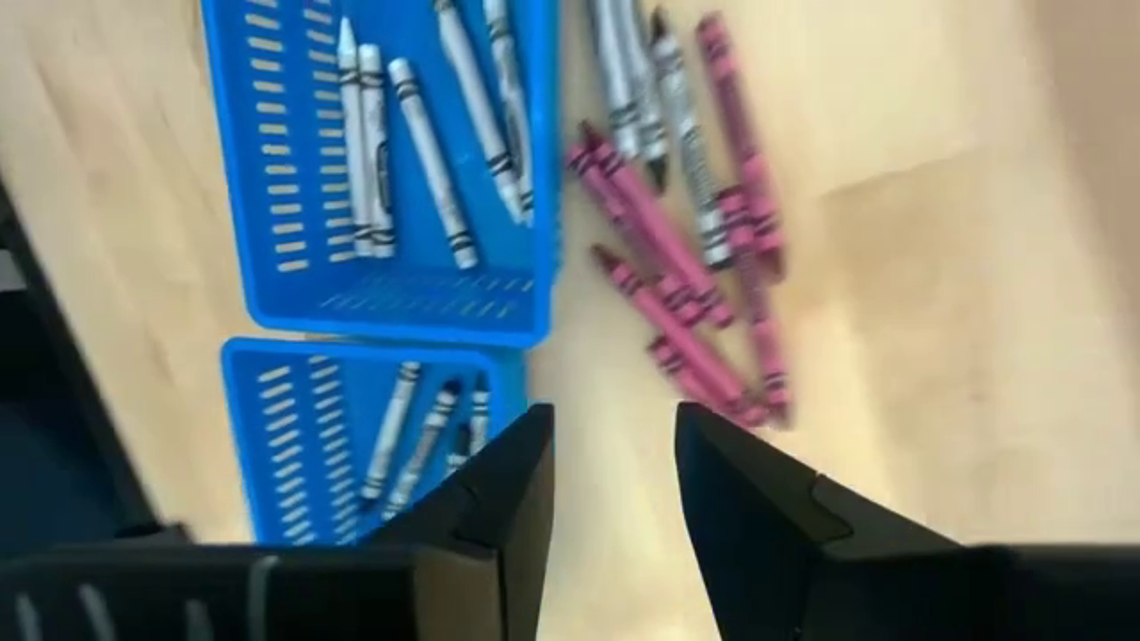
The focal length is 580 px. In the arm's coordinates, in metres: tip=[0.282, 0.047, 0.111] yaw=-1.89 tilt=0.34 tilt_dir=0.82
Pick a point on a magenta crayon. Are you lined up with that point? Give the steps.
Magenta crayon: pixel (709, 367)
Spot straight below the gripper: (686, 313)
Offset right in the picture ~ 0.010 m
Offset up in the picture ~ -0.020 m
Picture right, in the arm's axes = (cos(yaw), sin(yaw)) = (cos(-1.89), sin(-1.89)) = (-0.314, -0.949)
Picture up, in the arm's axes = (-sin(yaw), cos(yaw)) = (0.949, -0.314)
Move = offset right * picture right + offset up * picture up = 0.010 * (-0.314, -0.949) + (-0.020) * (0.949, -0.314) = (-0.022, -0.003) m
Goal = tip + move = (0.282, 0.047) + (-0.022, -0.003) = (0.260, 0.044) m
Distance to move = sqrt((-0.022)**2 + (-0.003)**2) = 0.022 m
Lined up (within 0.02 m)? 0.022 >= 0.02, so no
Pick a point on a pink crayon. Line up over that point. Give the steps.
Pink crayon: pixel (624, 177)
Spot straight below the gripper: (686, 313)
Offset right in the picture ~ -0.024 m
Offset up in the picture ~ 0.049 m
Picture right, in the arm's axes = (cos(yaw), sin(yaw)) = (cos(-1.89), sin(-1.89)) = (-0.314, -0.949)
Picture up, in the arm's axes = (-sin(yaw), cos(yaw)) = (0.949, -0.314)
Move = offset right * picture right + offset up * picture up = -0.024 * (-0.314, -0.949) + 0.049 * (0.949, -0.314) = (0.054, 0.007) m
Goal = tip + move = (0.282, 0.047) + (0.054, 0.007) = (0.336, 0.054) m
Distance to move = sqrt(0.054**2 + 0.007**2) = 0.054 m
Lined up before moving (within 0.02 m)? 0.054 >= 0.02, so no
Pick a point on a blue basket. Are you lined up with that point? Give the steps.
Blue basket: pixel (317, 291)
Spot straight below the gripper: (686, 313)
Offset right in the picture ~ -0.136 m
Offset up in the picture ~ 0.006 m
Picture right, in the arm's axes = (cos(yaw), sin(yaw)) = (cos(-1.89), sin(-1.89)) = (-0.314, -0.949)
Picture up, in the arm's axes = (-sin(yaw), cos(yaw)) = (0.949, -0.314)
Move = offset right * picture right + offset up * picture up = -0.136 * (-0.314, -0.949) + 0.006 * (0.949, -0.314) = (0.048, 0.127) m
Goal = tip + move = (0.282, 0.047) + (0.048, 0.127) = (0.330, 0.174) m
Distance to move = sqrt(0.048**2 + 0.127**2) = 0.136 m
Lined up (within 0.02 m)? 0.136 >= 0.02, so no
